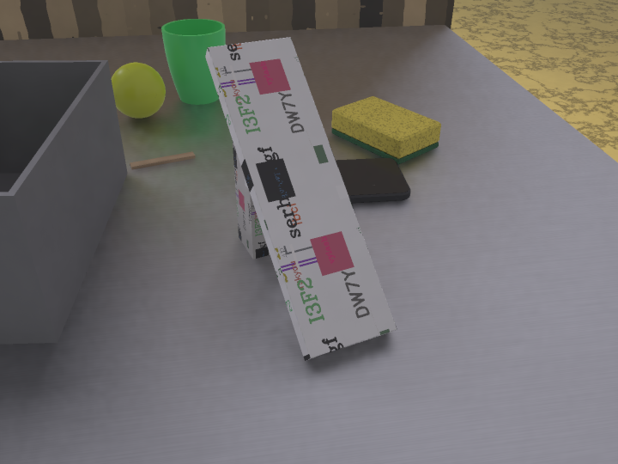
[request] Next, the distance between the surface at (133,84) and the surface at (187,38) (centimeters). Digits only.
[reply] 8.3
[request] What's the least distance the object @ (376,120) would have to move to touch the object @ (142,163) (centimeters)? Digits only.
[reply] 15.7
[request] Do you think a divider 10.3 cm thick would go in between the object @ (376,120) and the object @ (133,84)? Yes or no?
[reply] yes
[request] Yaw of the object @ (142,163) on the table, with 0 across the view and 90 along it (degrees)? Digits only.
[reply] 24
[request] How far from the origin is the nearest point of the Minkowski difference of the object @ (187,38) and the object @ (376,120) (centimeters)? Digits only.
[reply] 16.1
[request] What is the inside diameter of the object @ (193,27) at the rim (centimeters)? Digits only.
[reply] 6.8
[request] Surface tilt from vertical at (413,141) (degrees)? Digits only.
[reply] 1
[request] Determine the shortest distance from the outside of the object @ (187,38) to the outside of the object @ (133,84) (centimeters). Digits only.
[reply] 2.2
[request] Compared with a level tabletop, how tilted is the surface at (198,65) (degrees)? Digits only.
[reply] 84
